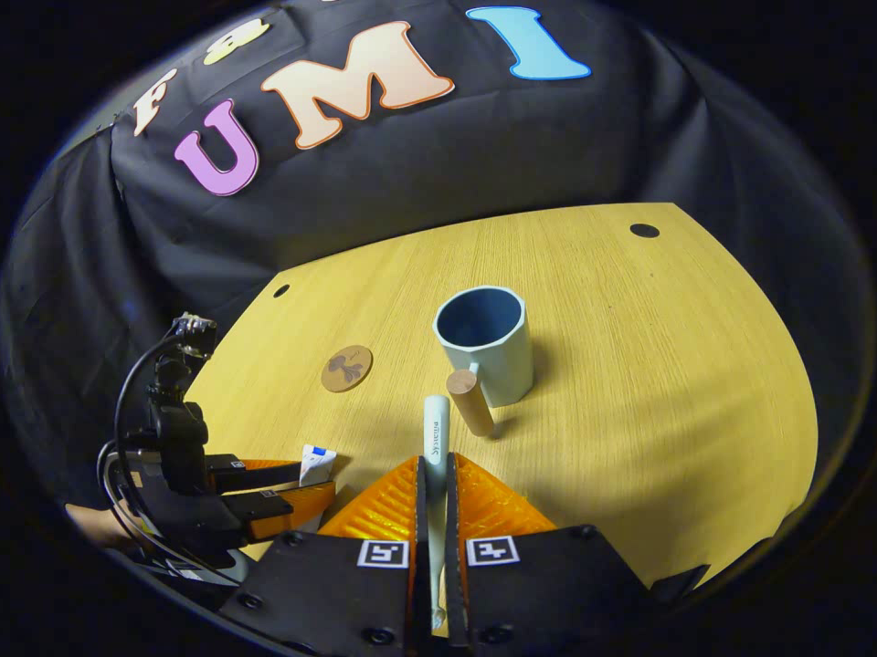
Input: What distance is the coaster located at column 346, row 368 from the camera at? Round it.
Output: Roughly 39 centimetres
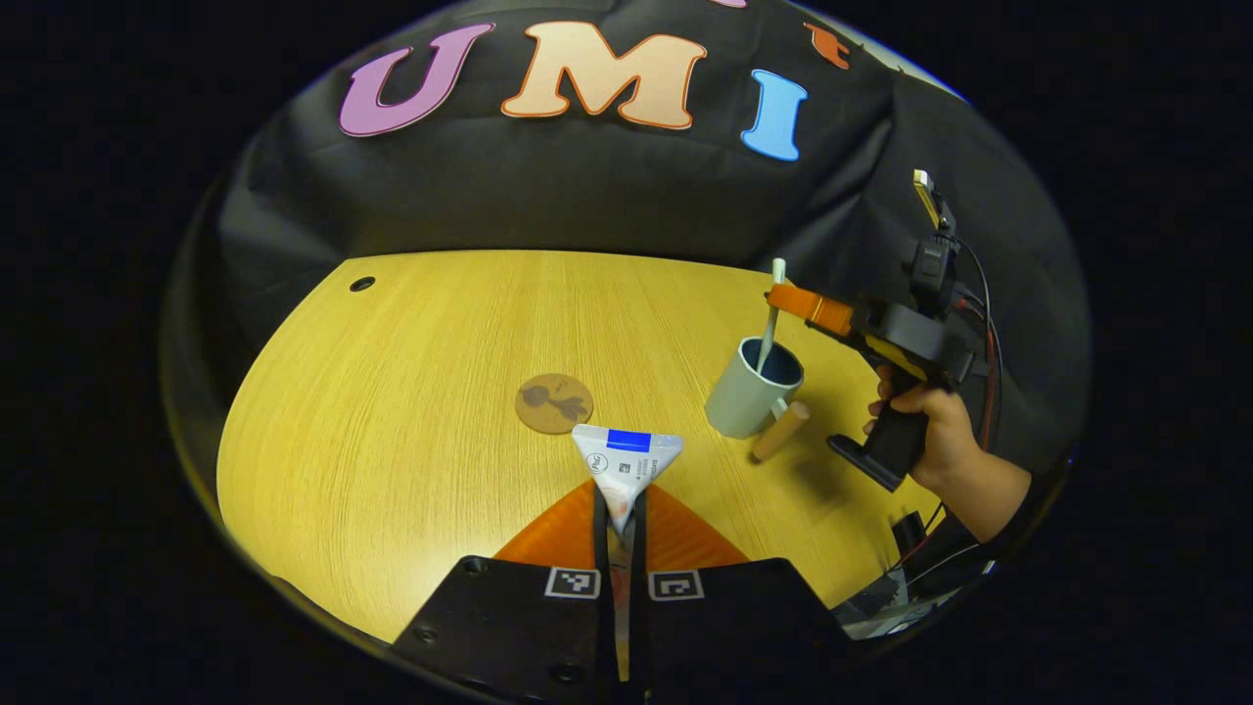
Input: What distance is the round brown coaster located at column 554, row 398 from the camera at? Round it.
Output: Roughly 32 centimetres
